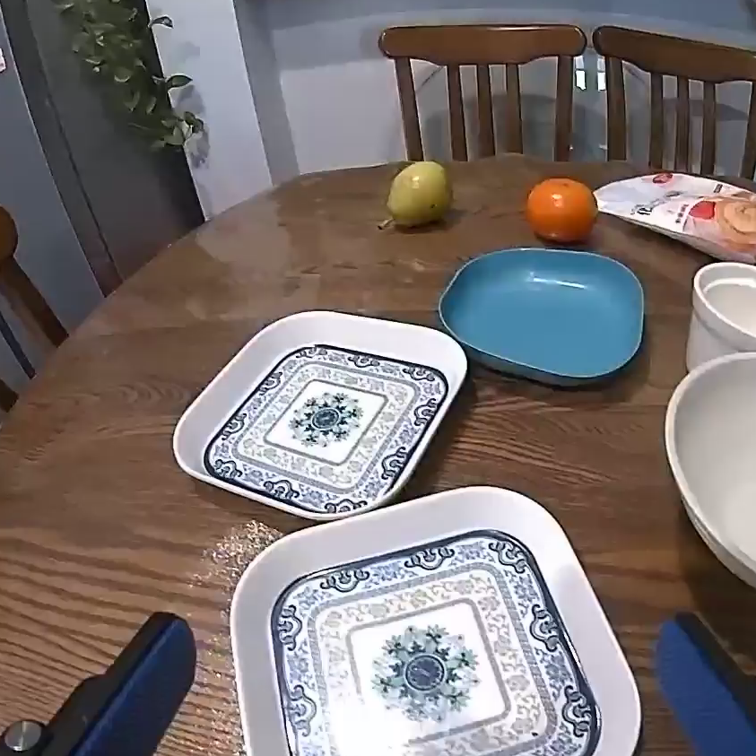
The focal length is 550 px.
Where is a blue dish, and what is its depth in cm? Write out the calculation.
Position in the image: (542, 314)
Endpoints: (437, 307), (644, 325)
Apparent span = √((644 - 437)² + (325 - 307)²) = 208 px
True span ≈ 13.4 cm
Depth = focal length × true span / apparent span = 550 × 13.4 / 208 = 35.4 cm
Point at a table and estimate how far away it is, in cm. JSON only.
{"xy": [89, 520], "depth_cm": 28.5}
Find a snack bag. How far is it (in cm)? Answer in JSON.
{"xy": [725, 220], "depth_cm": 38.0}
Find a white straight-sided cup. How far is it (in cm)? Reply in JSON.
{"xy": [752, 314], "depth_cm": 30.0}
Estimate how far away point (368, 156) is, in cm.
135.0
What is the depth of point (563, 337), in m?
0.347
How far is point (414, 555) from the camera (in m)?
0.253
